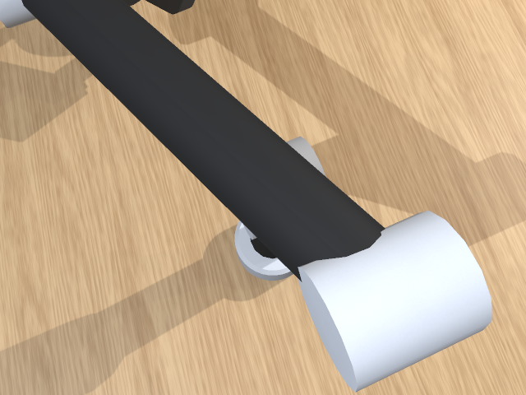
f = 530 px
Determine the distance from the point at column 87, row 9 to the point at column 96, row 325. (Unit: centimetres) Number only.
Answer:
33.5
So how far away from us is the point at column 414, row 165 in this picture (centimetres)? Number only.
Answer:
58.5
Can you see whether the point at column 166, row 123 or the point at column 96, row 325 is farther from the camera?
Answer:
point at column 96, row 325
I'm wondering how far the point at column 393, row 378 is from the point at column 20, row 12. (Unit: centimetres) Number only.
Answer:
43.8
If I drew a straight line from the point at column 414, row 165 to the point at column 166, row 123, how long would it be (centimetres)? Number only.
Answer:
38.5
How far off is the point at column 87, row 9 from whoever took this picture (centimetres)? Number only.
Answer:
29.4
